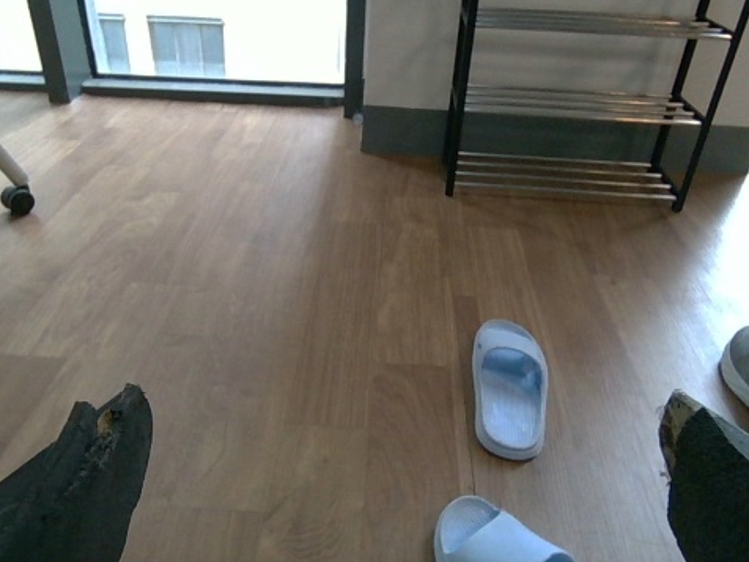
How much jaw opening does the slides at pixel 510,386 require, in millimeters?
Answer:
89 millimeters
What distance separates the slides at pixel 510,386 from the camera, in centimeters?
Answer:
It's roughly 80.4 centimeters from the lens.
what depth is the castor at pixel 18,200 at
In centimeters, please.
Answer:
Roughly 122.7 centimeters.
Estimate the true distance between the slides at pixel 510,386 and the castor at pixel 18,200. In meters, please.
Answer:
Looks like 0.996 meters.
